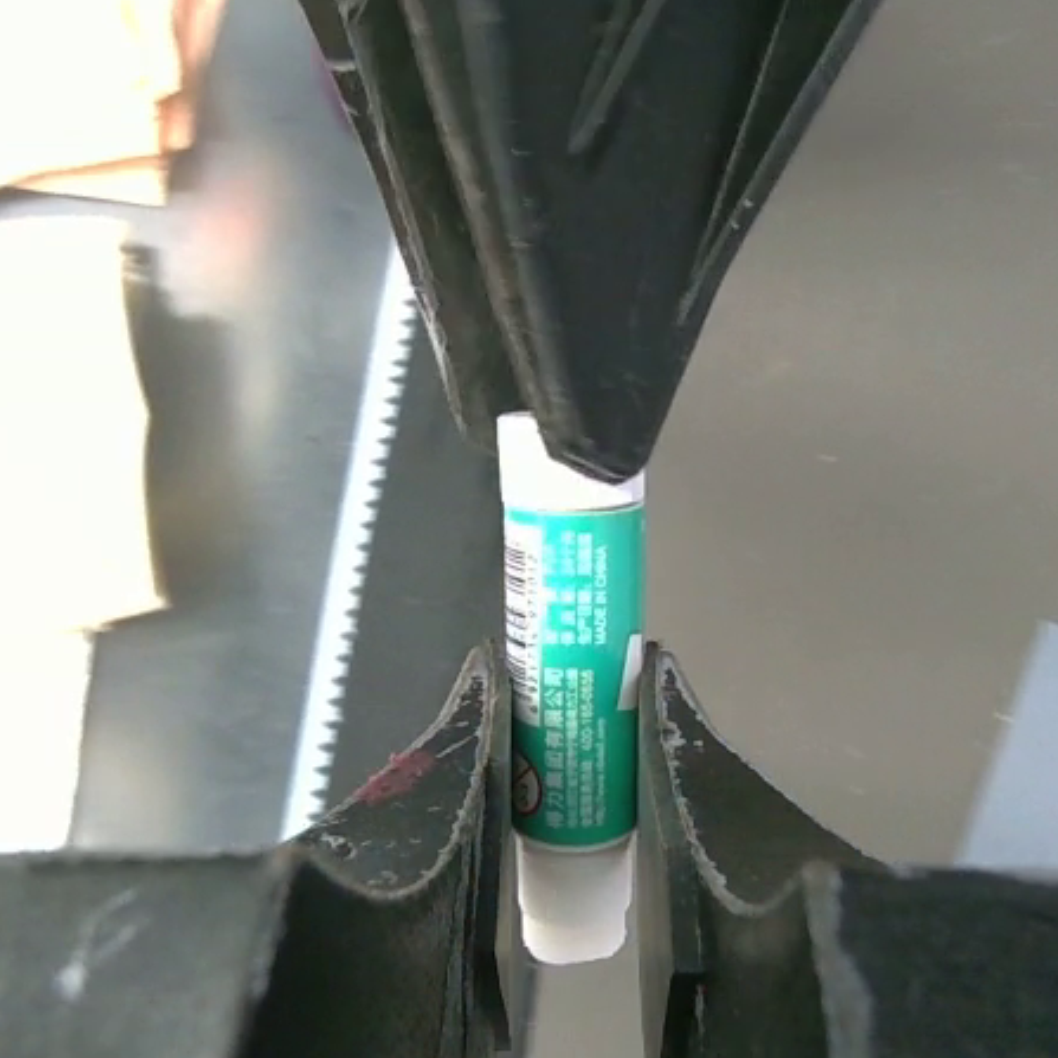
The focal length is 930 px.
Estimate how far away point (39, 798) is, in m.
0.452
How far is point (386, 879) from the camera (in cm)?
6.7
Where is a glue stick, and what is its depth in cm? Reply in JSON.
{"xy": [573, 529], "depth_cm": 11.7}
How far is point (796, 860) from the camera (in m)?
0.073
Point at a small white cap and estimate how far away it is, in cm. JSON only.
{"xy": [573, 893], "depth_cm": 12.9}
